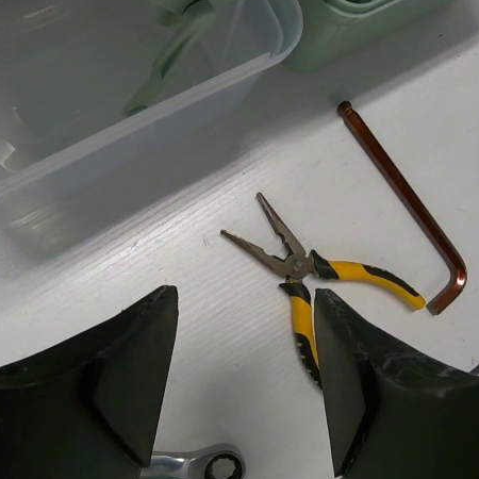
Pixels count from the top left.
If this shot were displayed mirrored, like a selfie preview, is the translucent lid at (86, 86) on the left or right of the brown hex key at (412, 203)?
[A] right [B] left
Answer:
A
If a laser pointer held at the brown hex key at (412, 203) put its dot on the translucent lid at (86, 86), in which direction across the image was it shining, right or left?
[A] right [B] left
Answer:
B
